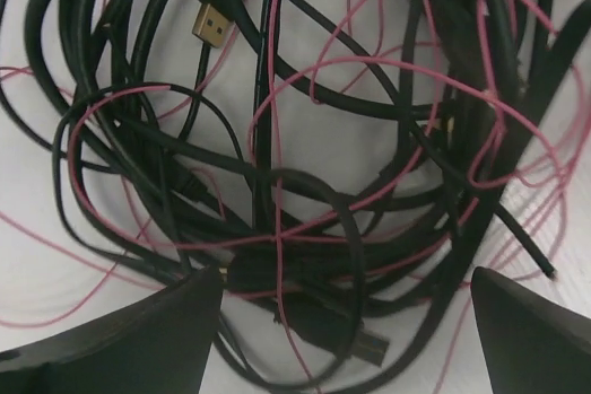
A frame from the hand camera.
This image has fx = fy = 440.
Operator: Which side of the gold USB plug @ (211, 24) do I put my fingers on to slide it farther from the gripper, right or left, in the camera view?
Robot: right
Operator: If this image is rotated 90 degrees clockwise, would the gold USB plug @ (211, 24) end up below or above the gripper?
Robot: above
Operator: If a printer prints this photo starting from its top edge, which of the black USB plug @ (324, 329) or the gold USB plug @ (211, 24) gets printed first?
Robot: the gold USB plug
